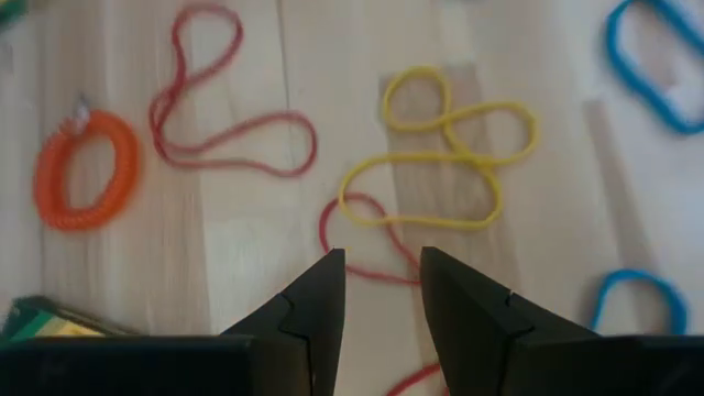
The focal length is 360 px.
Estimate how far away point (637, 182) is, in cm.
15.3
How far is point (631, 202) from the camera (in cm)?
15.2
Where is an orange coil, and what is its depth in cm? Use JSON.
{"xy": [64, 218], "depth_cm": 15.9}
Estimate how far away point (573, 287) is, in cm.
14.8
